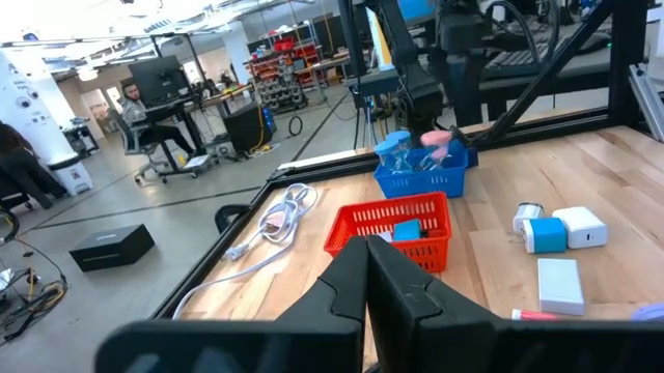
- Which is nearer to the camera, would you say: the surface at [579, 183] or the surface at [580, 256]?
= surface at [580, 256]
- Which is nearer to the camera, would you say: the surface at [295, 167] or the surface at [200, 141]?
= surface at [295, 167]
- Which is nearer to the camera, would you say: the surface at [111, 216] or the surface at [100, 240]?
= surface at [100, 240]
